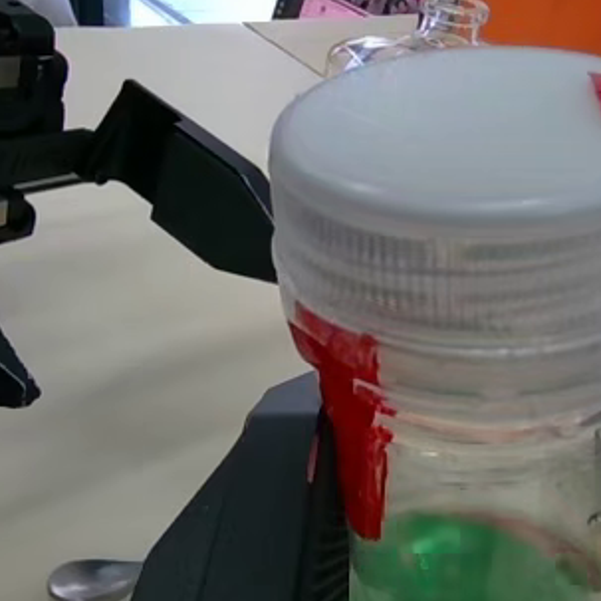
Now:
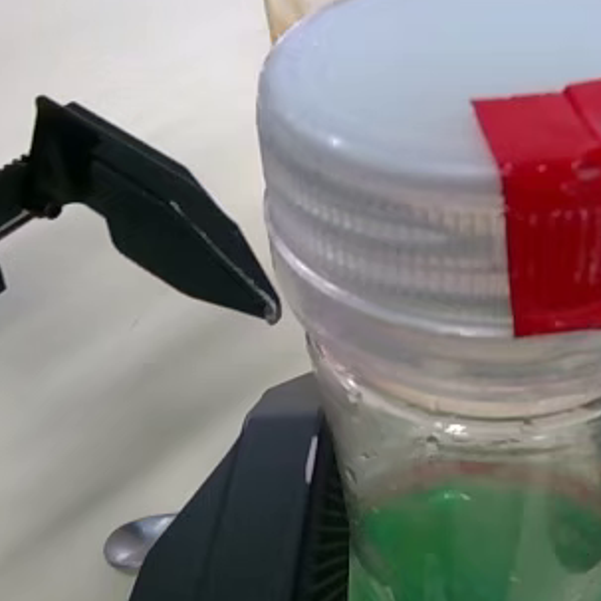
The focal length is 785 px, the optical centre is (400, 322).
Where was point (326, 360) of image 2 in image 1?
moved
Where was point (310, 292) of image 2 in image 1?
moved
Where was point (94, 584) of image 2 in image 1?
out of view
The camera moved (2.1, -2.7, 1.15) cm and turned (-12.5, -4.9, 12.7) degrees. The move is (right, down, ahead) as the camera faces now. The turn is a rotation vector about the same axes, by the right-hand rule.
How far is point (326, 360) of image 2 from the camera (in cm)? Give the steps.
Same point in image 1: it moved, so can't triangulate
Depth ≈ 6.7 cm
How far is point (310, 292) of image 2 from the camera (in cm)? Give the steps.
Same point in image 1: it moved, so can't triangulate
Depth ≈ 6.1 cm
